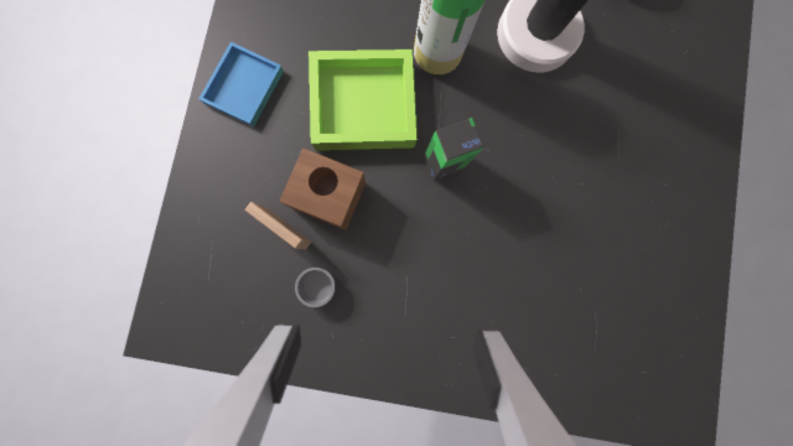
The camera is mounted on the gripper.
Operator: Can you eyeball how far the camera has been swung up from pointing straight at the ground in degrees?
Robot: 6 deg
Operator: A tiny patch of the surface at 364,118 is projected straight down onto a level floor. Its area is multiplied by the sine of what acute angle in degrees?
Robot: 90 deg
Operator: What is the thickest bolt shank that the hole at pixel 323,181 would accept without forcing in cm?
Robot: 3 centimeters
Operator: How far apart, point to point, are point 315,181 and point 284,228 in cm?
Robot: 6 centimeters
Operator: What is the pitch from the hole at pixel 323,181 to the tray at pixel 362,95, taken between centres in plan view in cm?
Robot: 10 centimeters
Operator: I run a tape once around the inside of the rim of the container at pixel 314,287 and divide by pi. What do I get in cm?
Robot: 3 centimeters
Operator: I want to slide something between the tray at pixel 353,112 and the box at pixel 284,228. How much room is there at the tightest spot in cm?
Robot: 8 centimeters
